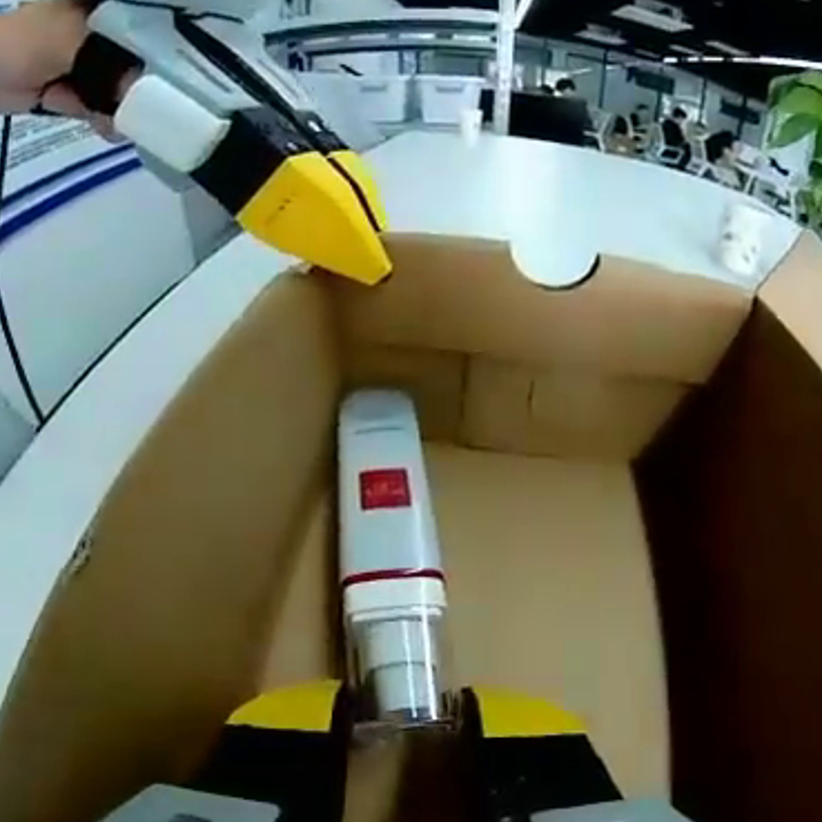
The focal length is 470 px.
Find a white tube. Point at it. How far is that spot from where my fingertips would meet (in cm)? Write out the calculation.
Where the fingertips would meet: pixel (444, 657), depth: about 12.8 cm
White tube: pixel (393, 575), depth: about 11.9 cm
Forward = object depth - fingertip depth = 11.9 - 12.8 = -0.9 cm
Right of the fingertips: about -1.4 cm
Down from the fingertips: about -2.7 cm
Distance = sqrt(forward^2 + right^2 + down^2) = sqrt((-0.9)^2 + (-1.4)^2 + (-2.7)^2) = 3.2 cm
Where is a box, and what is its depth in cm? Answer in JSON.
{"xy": [709, 542], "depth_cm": 13.7}
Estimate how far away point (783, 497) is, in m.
0.103
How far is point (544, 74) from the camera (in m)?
3.824
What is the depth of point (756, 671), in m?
0.096
